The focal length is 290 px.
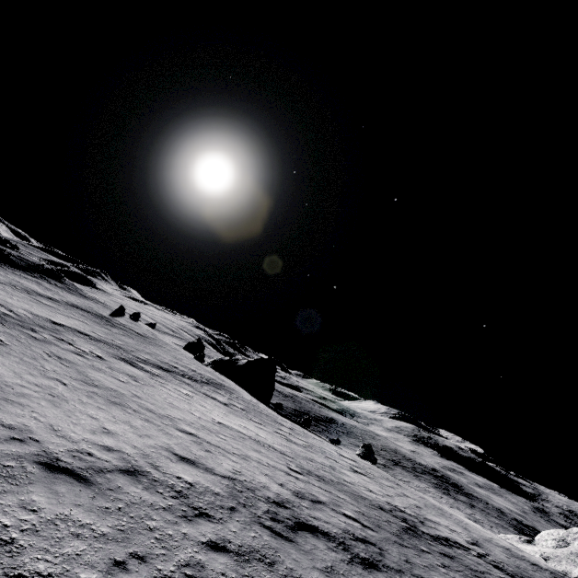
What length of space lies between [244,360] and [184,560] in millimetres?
43967

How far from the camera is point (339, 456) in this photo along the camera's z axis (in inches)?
898

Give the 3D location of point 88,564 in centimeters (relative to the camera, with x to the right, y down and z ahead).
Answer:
(-325, 449, 476)

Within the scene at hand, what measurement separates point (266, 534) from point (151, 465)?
3.81 m

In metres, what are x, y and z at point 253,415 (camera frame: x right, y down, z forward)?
(-2.73, 9.80, 22.62)

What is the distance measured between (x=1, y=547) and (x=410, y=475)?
74.4 meters

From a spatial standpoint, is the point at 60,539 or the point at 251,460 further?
the point at 251,460

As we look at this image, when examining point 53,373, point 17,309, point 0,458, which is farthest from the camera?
point 17,309

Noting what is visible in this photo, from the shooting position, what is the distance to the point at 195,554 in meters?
6.08

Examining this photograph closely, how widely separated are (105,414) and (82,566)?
6.67 metres

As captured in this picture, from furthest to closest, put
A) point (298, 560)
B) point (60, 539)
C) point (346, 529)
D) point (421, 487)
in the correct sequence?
point (421, 487)
point (346, 529)
point (298, 560)
point (60, 539)

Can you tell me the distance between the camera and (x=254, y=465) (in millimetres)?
12692

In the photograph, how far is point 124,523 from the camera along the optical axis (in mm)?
5983

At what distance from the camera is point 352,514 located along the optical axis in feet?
41.2

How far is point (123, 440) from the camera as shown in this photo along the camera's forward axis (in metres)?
9.31

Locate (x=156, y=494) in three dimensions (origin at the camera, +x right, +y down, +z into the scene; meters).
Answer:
(-3.35, 5.21, 7.40)

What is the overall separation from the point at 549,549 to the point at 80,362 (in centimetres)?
4827

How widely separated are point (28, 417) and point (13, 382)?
2.43 metres

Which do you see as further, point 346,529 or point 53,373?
point 53,373

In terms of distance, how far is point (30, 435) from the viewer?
728 cm

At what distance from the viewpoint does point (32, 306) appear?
75.6 ft

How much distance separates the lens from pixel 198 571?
5697 mm

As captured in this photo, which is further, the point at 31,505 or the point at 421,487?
the point at 421,487
